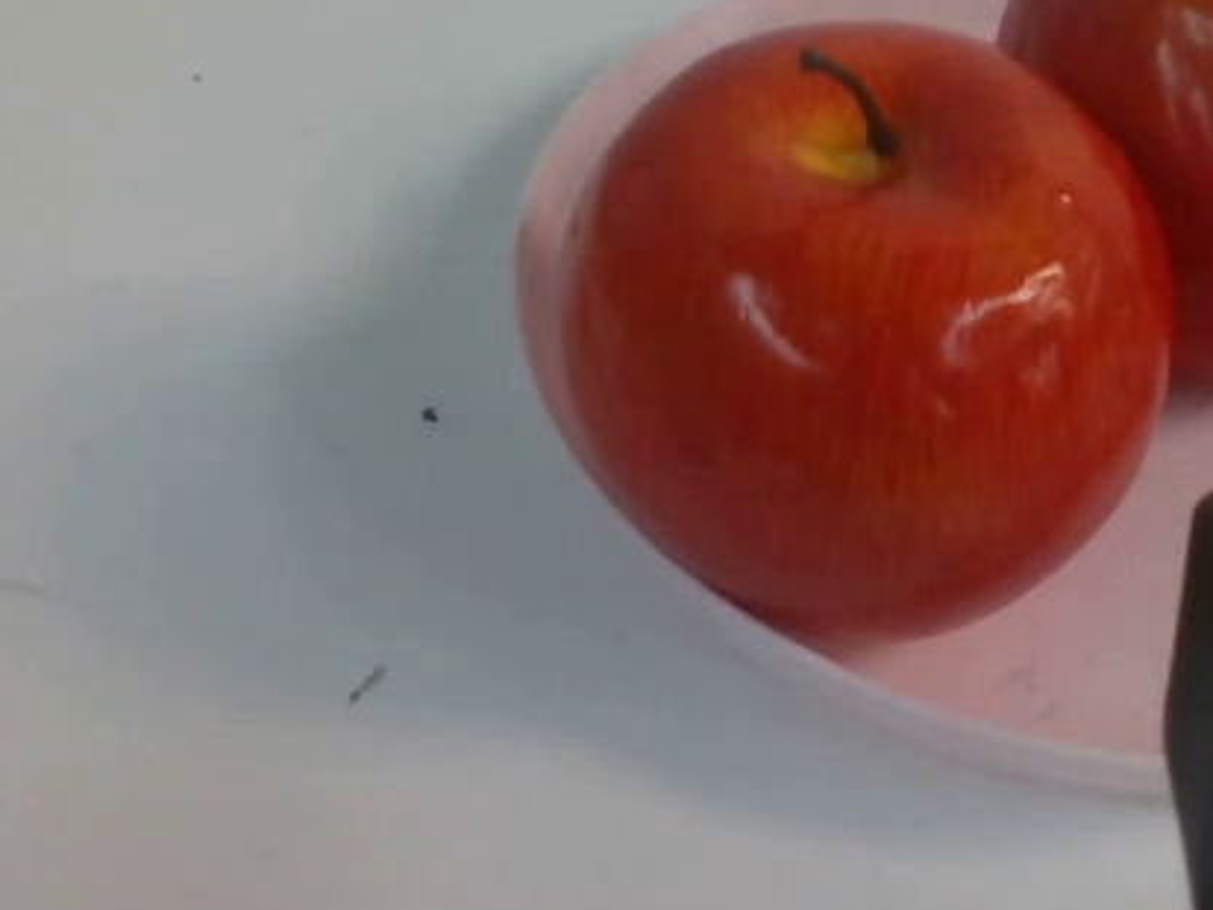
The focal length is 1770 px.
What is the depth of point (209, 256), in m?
0.315
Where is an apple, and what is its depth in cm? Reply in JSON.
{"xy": [867, 300], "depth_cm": 20.2}
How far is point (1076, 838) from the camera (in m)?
0.229
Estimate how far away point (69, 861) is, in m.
0.230
